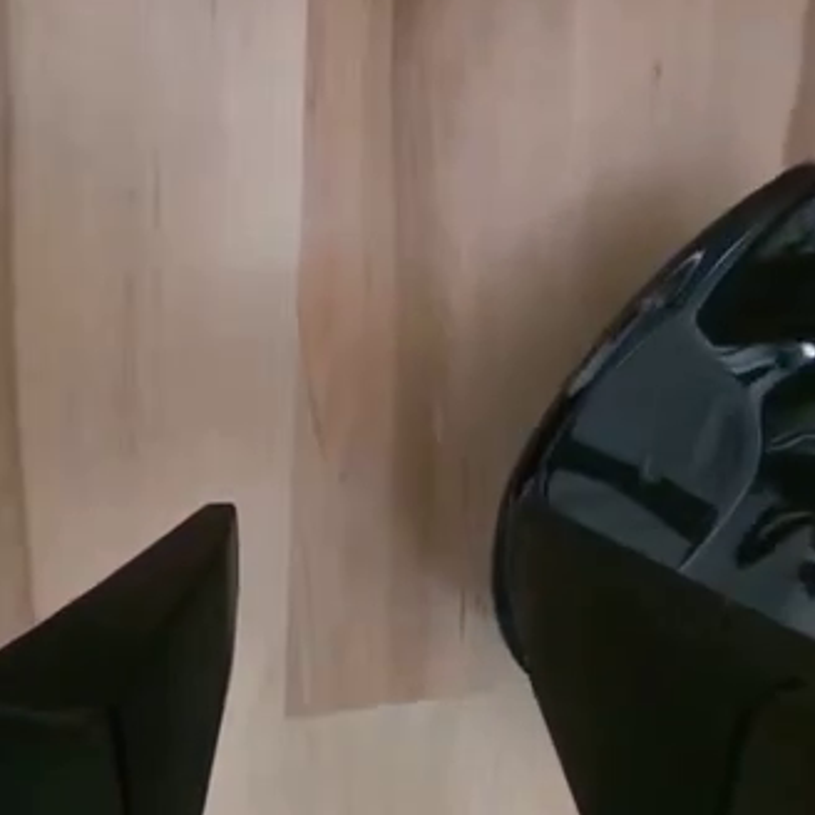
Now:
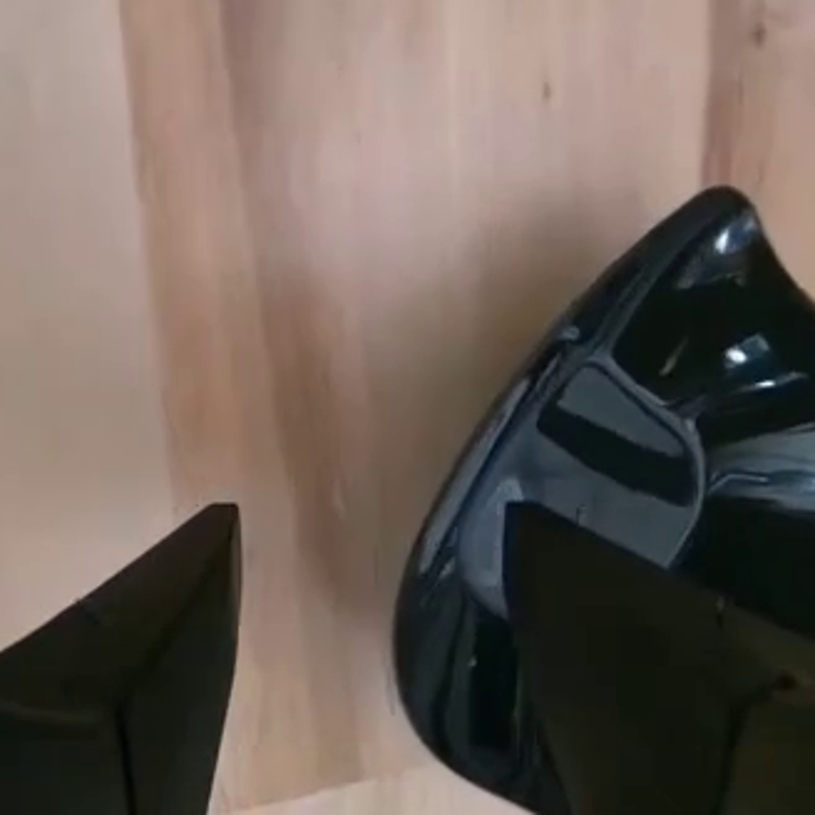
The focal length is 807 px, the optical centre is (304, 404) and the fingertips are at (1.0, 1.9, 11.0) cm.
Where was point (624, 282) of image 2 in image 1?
[718, 245]
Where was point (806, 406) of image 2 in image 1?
out of view
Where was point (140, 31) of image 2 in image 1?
[321, 9]
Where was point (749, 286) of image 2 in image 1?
out of view
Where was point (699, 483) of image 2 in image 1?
[756, 445]
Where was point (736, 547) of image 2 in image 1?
[805, 503]
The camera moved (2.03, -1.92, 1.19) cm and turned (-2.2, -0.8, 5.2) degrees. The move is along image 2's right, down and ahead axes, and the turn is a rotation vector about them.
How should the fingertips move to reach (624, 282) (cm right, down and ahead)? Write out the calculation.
In image 1: (718, 245)
Lens distortion: small
Without the rotation = (718, 245) rotated by (2.2, 0.8, -5.2) degrees = (718, 173)
Shift in y = 173 - 282 = -109 px
Pixels from centre = 173 - 404 = -231 px
Depth = (focal length · move down - pixels from centre · move ahead) / shift = (807 · (-1.92) - (-231) · 1.19) / (-109) = (-1549.44 - (-274.89)) / (-109) = -1274.55 / (-109) = 11.7 cm
Right of the camera = (x - centre x) · depth / focal length = (624 - 304) · 11.7 / 807 = 4.6 cm
Down from the camera = (y - centre y) · depth / focal length = (282 - 404) · 11.7 / 807 = -1.8 cm
Offset = (right, down, depth) - fingertips = (4.6, -1.8, 11.7) - (1.0, 1.9, 11.0) = (3.6, -3.7, 0.7) cm
Between the fingers? no
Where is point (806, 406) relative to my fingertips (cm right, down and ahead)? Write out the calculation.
In image 1: out of view, so can't triangulate
Estimated depth ≈ 12.1 cm
Right of the camera = (x - centre x) · depth / focal length = (806 - 304) · 12.1 / 807 = 7.5 cm
Down from the camera = (y - centre y) · depth / focal length = (406 - 404) · 12.1 / 807 = 0.0 cm
Offset = (right, down, depth) - fingertips = (7.5, 0.0, 12.1) - (1.0, 1.9, 11.0) = (6.5, -1.9, 1.1) cm
Between the fingers? no
